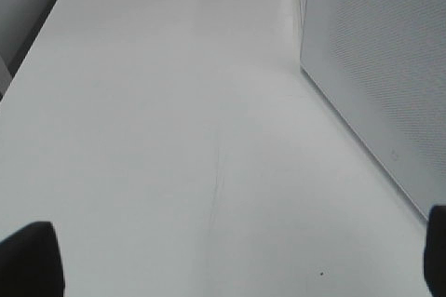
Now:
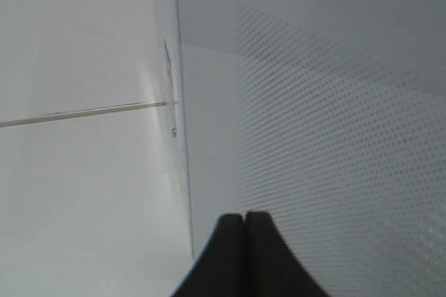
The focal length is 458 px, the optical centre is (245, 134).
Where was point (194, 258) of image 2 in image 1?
[299, 63]
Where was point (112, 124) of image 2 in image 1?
out of view
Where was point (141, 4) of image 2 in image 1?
out of view
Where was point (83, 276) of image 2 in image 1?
[236, 61]
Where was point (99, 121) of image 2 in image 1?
out of view
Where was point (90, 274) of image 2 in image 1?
[240, 61]
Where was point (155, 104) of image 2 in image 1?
out of view
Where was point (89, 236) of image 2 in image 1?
[241, 43]
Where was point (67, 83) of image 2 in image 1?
out of view
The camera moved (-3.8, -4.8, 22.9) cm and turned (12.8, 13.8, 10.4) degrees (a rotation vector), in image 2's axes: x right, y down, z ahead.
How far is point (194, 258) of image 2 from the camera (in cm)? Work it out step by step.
In image 1: (299, 63)
Lens distortion: small
With the camera's turn undone = (299, 63) rotated by (-12.8, -13.8, -10.4) degrees = (184, 167)
Parallax in y = 167 - 258 = -91 px
Pixels from centre = 167 - 134 = 33 px
Depth = (focal length × move down - pixels from centre × move ahead) / parallax = (458 × (-4.8) - 33 × 22.9) / (-91) = (-2198.4 - 755.7) / (-91) = -2954.1 / (-91) = 32.5 cm
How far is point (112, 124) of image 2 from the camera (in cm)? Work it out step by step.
In image 1: out of view, so can't triangulate
Estimated depth ≈ 49.0 cm
